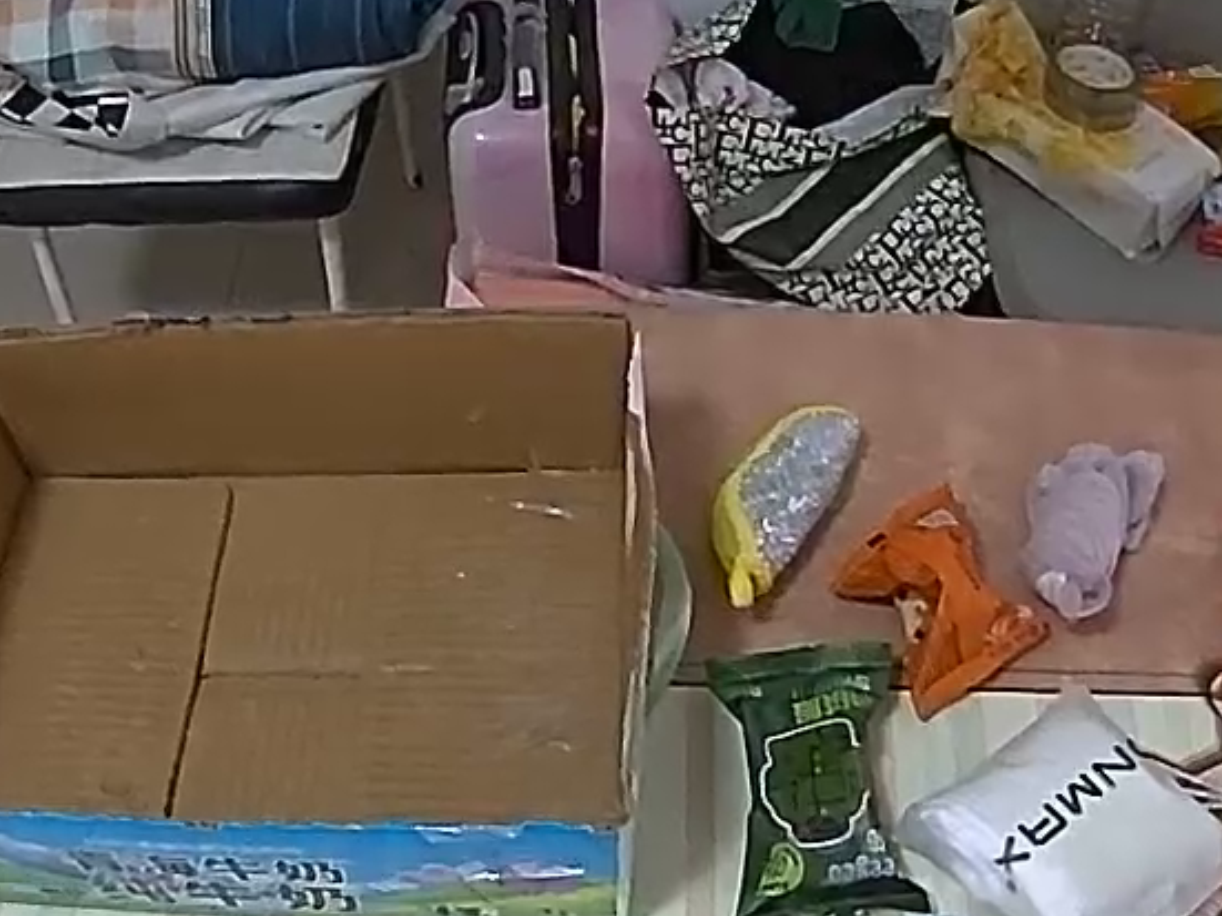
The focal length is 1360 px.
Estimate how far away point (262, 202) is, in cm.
128.6
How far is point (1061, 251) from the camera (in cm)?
111.9
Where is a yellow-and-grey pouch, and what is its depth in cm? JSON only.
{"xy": [779, 497], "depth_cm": 62.3}
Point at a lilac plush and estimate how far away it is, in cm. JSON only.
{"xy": [1096, 524], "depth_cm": 59.8}
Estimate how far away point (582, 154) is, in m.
1.19
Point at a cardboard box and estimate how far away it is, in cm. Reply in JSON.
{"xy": [251, 648], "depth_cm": 63.6}
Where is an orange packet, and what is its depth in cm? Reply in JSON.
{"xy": [937, 595], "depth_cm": 58.6}
